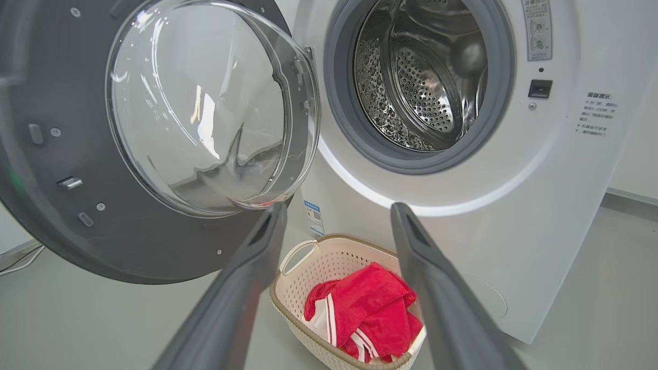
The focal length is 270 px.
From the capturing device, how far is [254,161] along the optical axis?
374mm

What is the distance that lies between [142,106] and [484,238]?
1.655 ft

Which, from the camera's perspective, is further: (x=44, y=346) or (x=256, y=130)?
(x=44, y=346)

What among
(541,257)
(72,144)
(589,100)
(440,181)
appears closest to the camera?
(72,144)

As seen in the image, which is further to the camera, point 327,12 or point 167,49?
point 327,12

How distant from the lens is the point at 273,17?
41.4 centimetres

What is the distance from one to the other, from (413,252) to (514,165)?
369 mm

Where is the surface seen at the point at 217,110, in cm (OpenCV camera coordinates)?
(-13.7, -9.1, 32.9)

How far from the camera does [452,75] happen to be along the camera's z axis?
40.3 cm

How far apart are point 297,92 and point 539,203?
380 millimetres

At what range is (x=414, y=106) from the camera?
1.572 feet

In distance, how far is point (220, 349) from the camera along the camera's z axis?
0.201 feet

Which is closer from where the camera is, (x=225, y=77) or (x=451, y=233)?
(x=225, y=77)

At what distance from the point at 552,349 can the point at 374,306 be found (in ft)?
1.13

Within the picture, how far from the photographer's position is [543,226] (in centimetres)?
36.0

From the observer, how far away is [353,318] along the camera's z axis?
1.581 ft

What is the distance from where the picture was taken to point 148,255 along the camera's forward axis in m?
0.29

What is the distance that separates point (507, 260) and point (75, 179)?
564 mm

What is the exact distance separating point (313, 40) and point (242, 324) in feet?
1.75

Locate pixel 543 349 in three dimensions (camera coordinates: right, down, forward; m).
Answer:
(0.406, 0.309, 0.462)

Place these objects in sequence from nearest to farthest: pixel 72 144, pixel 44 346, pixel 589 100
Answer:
pixel 72 144, pixel 589 100, pixel 44 346

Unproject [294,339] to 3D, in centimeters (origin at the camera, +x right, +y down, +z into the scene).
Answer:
(-7.6, 33.5, 54.5)

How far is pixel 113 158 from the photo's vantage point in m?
0.26
